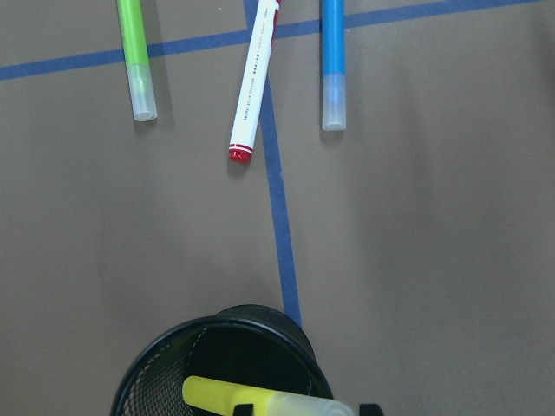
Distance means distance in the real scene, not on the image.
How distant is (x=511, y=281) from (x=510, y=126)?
3.97 inches

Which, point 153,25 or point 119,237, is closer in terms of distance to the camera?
point 119,237

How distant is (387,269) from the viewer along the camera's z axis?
25.4 cm

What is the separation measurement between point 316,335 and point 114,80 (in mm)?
221

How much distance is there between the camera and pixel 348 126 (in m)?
0.270

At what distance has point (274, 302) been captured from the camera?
0.253 m

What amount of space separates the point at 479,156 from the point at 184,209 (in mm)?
197

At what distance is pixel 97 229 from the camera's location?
0.265 metres

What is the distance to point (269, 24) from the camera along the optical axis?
0.883ft

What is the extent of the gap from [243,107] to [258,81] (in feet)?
0.070

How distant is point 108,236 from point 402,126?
0.207 meters

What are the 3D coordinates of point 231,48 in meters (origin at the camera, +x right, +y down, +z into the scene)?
(-0.032, -0.113, 0.282)

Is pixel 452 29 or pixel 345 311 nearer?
pixel 345 311

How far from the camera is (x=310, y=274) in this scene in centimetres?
25.5

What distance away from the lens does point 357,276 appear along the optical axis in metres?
0.254

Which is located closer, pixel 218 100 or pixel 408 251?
pixel 408 251

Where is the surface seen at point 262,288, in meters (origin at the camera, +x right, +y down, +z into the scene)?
(-0.010, 0.050, 0.255)

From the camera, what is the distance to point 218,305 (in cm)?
25.4

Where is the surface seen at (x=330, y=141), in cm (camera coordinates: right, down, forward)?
(3.6, -4.5, 26.9)

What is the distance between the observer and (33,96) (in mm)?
282

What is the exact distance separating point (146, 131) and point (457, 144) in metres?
0.209
